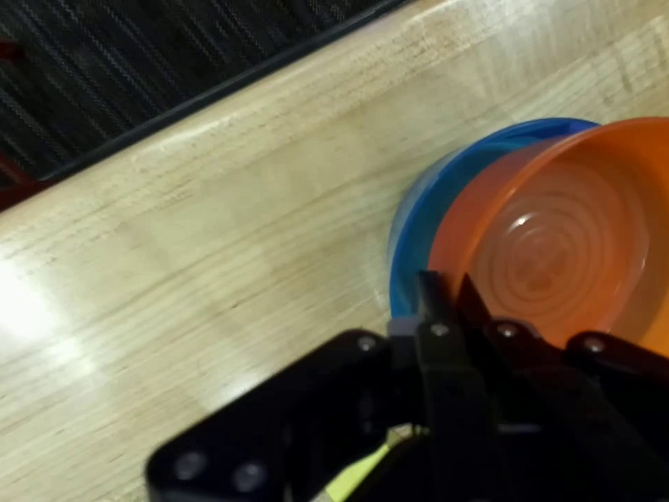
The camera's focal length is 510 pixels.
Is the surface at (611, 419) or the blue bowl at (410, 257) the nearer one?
The surface at (611, 419).
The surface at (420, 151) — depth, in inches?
9 in.
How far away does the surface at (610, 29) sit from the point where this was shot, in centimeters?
22 cm.
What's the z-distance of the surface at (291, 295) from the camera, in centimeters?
23 cm.
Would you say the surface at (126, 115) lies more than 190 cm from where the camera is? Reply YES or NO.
NO.
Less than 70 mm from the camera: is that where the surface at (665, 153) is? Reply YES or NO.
NO.
